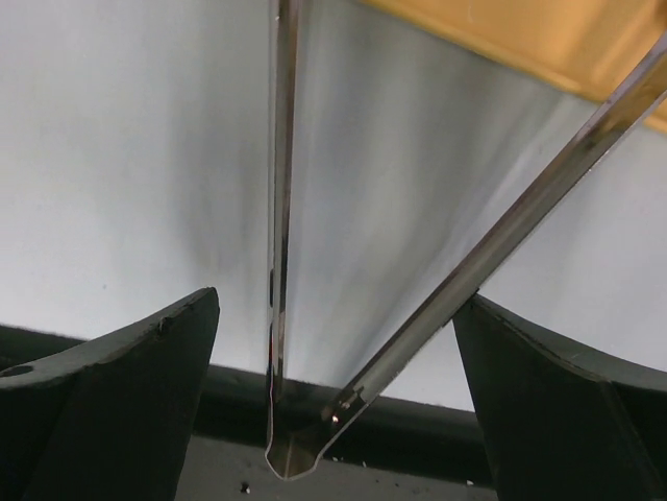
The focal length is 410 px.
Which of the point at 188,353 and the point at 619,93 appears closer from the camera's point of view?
the point at 619,93

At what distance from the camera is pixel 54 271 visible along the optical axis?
161 mm

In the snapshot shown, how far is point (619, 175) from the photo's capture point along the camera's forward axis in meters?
0.136

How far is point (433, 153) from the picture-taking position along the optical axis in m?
0.136

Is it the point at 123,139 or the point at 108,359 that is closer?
the point at 108,359

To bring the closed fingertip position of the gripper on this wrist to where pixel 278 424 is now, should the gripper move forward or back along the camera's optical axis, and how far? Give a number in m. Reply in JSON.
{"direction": "forward", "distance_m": 0.038}

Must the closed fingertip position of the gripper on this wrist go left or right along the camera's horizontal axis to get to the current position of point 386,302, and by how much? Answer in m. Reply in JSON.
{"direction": "right", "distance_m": 0.020}

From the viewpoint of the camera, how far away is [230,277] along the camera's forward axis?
0.519 feet

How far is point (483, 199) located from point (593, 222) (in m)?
0.041

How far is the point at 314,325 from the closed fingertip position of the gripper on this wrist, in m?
0.021

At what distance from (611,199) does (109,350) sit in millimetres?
158

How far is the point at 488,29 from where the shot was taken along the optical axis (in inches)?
4.62

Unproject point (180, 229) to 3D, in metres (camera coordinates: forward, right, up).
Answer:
(0.151, -0.059, 0.009)

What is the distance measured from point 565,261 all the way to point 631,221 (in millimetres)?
25

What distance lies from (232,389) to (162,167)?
0.334ft

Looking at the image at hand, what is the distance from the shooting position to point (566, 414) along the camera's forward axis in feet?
0.254

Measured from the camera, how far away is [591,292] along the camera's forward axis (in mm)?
153

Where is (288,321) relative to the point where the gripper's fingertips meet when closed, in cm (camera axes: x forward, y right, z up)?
(1.6, -1.9, -1.1)

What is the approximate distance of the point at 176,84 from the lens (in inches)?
5.16

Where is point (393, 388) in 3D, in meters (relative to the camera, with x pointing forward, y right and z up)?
(0.177, 0.024, -0.059)

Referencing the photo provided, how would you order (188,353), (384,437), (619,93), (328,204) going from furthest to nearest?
(384,437) → (328,204) → (188,353) → (619,93)

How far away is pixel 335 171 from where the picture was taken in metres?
0.140

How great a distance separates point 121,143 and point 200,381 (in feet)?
0.280

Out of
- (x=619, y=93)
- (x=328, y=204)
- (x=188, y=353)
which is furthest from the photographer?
(x=328, y=204)

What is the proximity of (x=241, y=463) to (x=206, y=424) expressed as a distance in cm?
2.6

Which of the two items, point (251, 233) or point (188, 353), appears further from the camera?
point (251, 233)

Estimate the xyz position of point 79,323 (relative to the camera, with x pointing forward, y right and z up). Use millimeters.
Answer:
(171, -109, -29)
